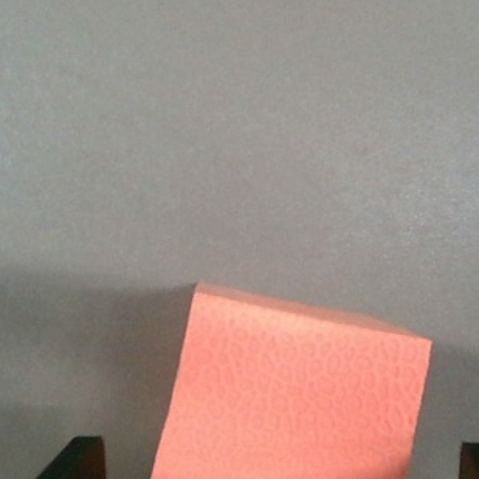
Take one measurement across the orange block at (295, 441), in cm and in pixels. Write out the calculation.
Physical size ≈ 5.5 cm
Edge pixels: (168, 416), (408, 464)
Size in the image = √((408 − 168)² + (464 − 416)²) = 245 px
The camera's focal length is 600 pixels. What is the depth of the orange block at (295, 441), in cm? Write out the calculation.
Depth = focal length × physical size ÷ size in the image = 600 × 5.5 ÷ 245 = 13.5 cm
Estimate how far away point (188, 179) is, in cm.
19.1
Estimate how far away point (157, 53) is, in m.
0.190
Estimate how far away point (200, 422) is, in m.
0.130
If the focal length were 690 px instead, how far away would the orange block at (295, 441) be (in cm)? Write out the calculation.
Depth = focal length × physical size ÷ size in the image = 690 × 5.5 ÷ 245 = 15.5 cm
